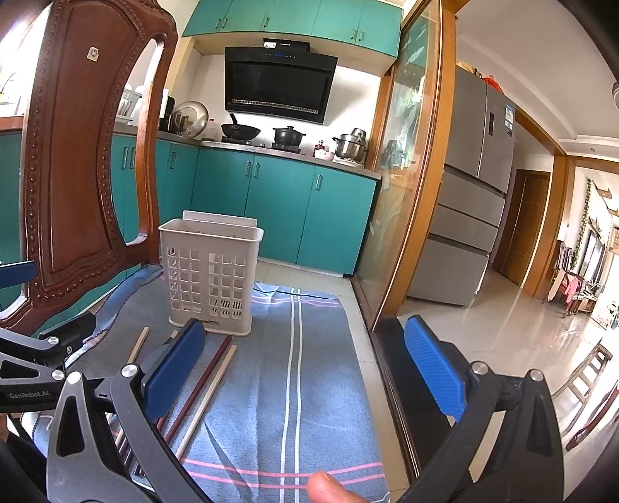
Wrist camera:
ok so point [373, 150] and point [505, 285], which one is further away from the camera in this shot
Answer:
Point [505, 285] is further.
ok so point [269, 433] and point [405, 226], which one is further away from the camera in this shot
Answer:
Point [405, 226] is further.
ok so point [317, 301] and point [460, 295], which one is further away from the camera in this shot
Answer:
Point [460, 295] is further.
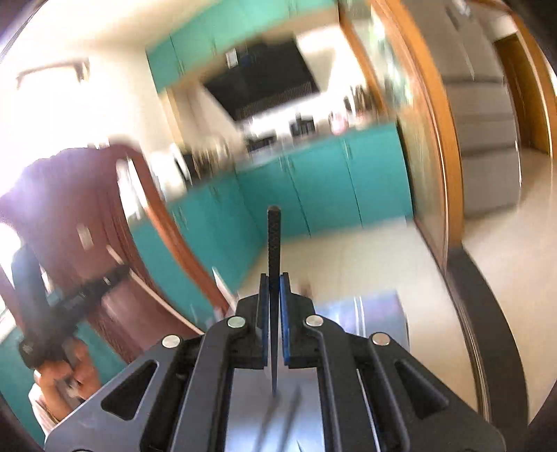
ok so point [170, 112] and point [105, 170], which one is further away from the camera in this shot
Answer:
Point [170, 112] is further.
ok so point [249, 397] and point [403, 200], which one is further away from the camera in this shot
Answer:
Point [403, 200] is further.
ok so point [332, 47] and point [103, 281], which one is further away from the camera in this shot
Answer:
Point [332, 47] is further.
